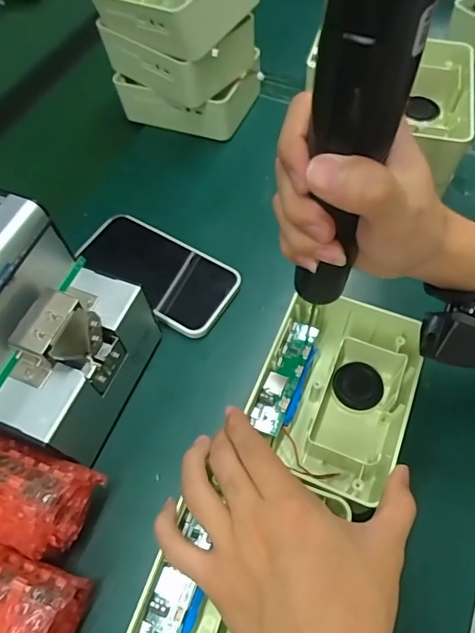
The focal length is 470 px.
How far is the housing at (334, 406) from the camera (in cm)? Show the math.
Endpoints: (419, 321), (336, 513)
Actual size ~ 15.8 cm
Apparent size = sqrt((419 - 336)**2 + (513 - 321)**2) = 209 px
Depth = focal length * actual size / apparent size = 470 * 15.8 / 209 = 35.5 cm
